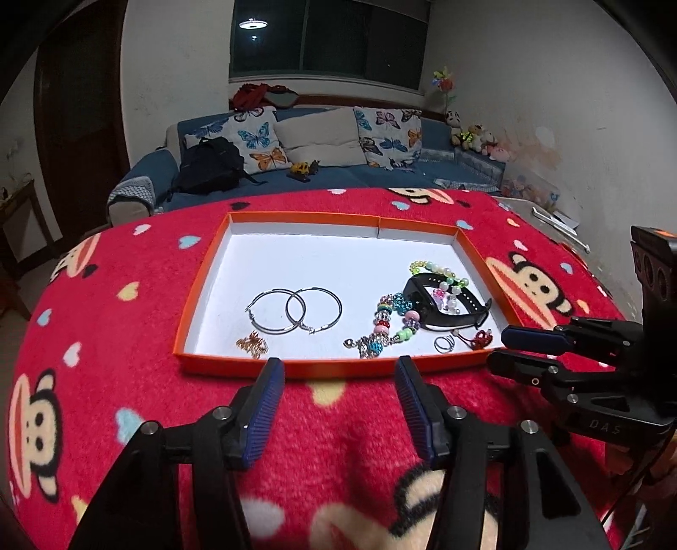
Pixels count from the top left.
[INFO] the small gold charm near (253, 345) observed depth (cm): 20
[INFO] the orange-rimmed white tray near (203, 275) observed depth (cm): 22
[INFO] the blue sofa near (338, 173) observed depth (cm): 146
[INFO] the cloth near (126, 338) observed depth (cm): 18
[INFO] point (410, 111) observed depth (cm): 163
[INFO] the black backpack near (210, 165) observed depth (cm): 111
